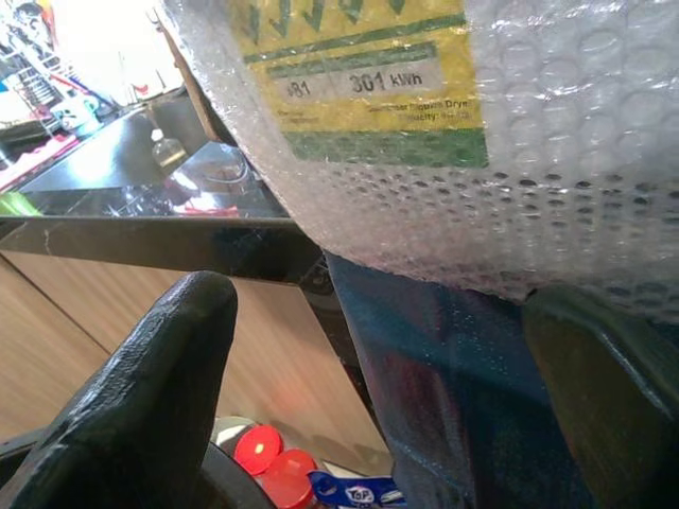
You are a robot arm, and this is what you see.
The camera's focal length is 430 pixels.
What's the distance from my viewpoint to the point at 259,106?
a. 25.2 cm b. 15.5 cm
b. 15.5 cm
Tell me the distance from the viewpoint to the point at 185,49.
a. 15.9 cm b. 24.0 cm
a. 15.9 cm
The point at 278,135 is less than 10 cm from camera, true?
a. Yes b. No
b. No
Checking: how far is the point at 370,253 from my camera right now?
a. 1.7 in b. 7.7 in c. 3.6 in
b. 7.7 in
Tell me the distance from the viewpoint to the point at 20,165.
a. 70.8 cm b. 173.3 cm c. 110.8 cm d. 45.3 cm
c. 110.8 cm
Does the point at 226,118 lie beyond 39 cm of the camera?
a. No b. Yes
a. No
